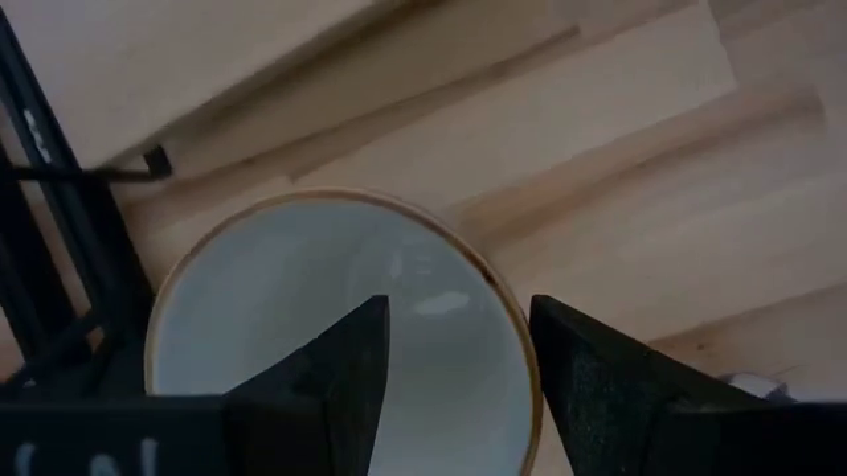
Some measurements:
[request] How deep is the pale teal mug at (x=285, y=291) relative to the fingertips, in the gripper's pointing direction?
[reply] 26 mm.
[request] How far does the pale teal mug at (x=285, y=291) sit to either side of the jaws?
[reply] 55 mm to the left.
